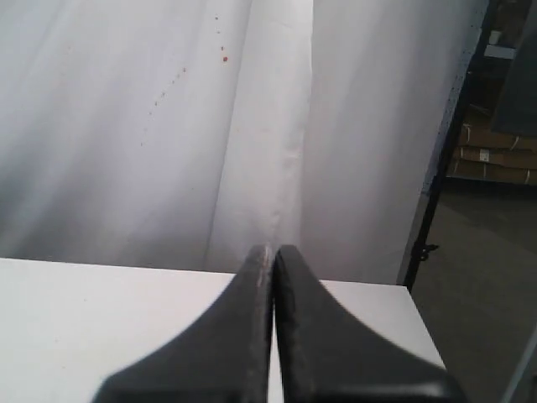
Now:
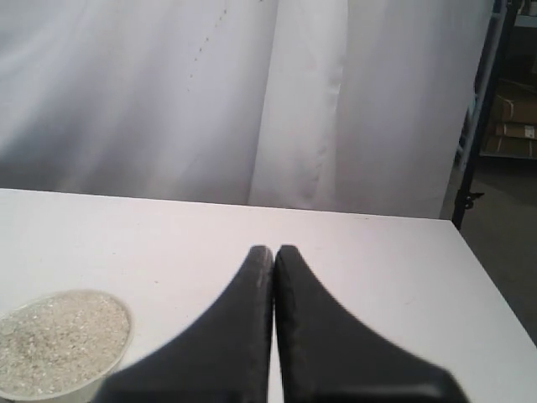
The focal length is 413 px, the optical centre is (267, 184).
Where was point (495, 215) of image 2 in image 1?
[451, 238]
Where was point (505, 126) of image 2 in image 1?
[462, 150]
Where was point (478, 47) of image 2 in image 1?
[437, 114]
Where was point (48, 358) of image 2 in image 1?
out of view
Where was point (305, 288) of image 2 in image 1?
on the gripper
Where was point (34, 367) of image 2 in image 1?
out of view
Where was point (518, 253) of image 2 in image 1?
[472, 279]
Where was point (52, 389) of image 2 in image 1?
out of view
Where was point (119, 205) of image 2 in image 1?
[60, 281]
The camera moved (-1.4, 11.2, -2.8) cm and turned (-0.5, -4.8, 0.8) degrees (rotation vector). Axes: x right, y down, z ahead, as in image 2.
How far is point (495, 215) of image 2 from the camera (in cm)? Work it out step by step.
Match in image 1: (451, 238)
Lens distortion: small
Corrected for the turn = (451, 238) rotated by (0.5, 4.8, -0.8) degrees = (495, 234)
Disparity in y = 234 - 215 = 19 px
Pixels from centre = 234 - 184 = 50 px
Depth = (focal length · move down - pixels from centre · move ahead) / disparity = (413 · 11.2 - 50 · (-2.8)) / 19 = (4625.6 - (-140)) / 19 = 4765.6 / 19 = 250.8 cm
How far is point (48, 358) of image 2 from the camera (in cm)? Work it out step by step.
Match in image 1: out of view, so can't triangulate
Estimated depth ≈ 34.4 cm
